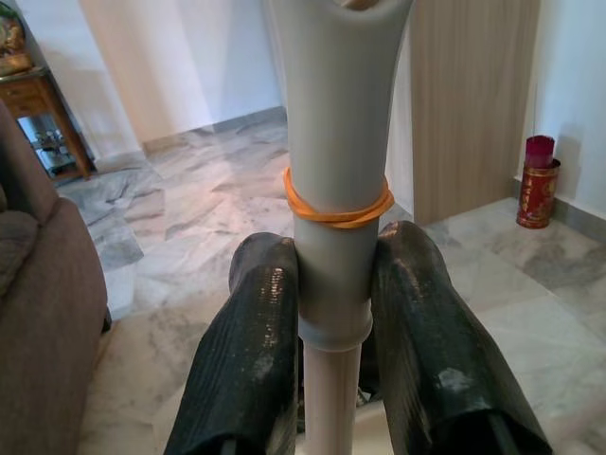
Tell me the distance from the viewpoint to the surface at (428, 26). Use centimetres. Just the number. 105.2
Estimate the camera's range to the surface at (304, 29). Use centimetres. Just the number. 6.2
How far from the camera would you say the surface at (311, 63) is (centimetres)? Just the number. 6.5
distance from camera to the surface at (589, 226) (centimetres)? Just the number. 118.9
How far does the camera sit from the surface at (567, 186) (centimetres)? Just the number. 123.1
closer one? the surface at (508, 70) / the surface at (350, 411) surface at (350, 411)
